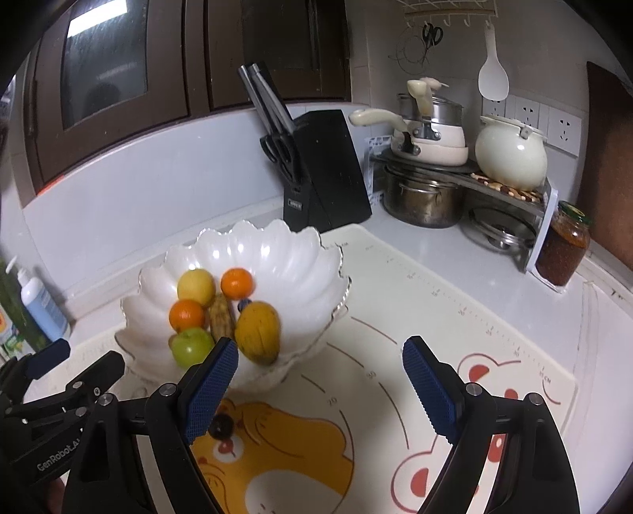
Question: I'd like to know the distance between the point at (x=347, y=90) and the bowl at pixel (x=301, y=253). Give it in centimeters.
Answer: 48.2

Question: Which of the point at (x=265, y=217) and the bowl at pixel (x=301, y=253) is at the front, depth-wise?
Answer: bowl at pixel (x=301, y=253)

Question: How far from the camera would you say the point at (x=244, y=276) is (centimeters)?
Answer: 30.8

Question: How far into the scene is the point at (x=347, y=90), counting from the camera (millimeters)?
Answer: 502

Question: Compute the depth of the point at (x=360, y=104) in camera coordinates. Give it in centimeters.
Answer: 50.5

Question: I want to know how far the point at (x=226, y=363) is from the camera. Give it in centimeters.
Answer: 9.6

